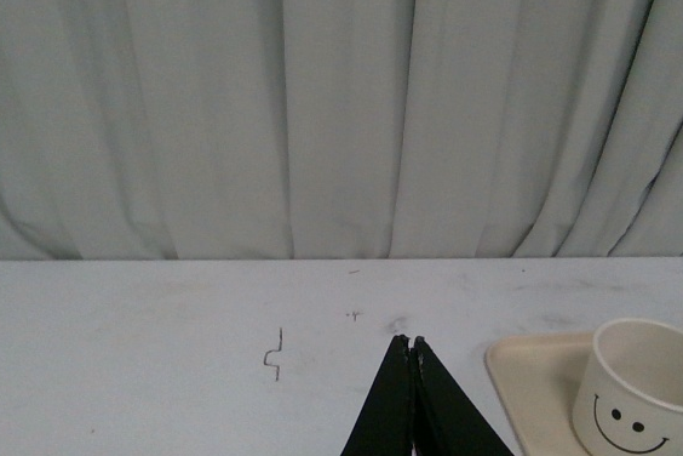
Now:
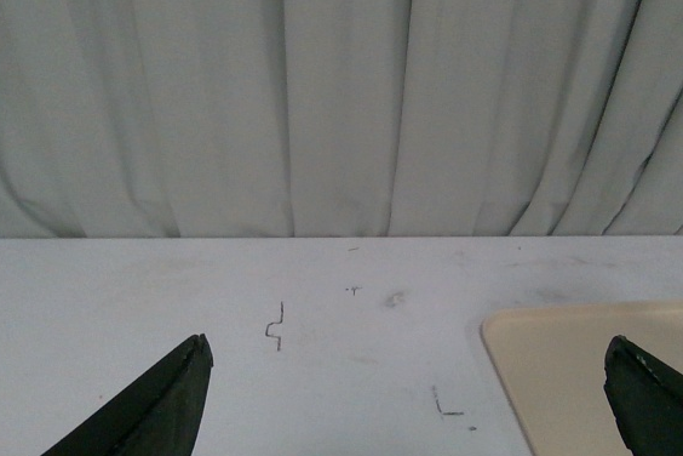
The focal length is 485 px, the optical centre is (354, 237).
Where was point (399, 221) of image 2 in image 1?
[400, 242]
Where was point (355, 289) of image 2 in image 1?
[356, 314]
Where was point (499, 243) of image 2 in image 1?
[503, 265]
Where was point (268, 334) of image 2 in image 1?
[266, 362]
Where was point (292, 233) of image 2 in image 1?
[291, 255]
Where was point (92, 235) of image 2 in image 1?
[88, 258]
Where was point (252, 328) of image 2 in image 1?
[250, 356]
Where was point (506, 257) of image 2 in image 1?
[510, 280]
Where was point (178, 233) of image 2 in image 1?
[175, 255]
